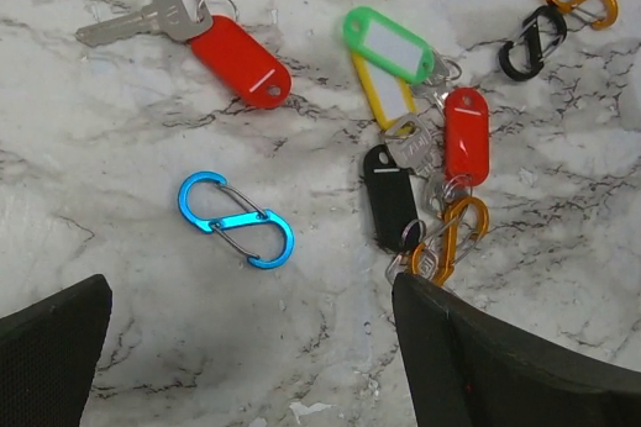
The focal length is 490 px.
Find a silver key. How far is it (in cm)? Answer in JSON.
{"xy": [164, 15], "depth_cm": 19.4}
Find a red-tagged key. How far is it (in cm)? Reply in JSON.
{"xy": [225, 48], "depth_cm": 19.6}
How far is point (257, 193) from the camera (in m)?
0.20
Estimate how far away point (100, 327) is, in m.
0.14
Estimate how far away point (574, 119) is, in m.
0.25
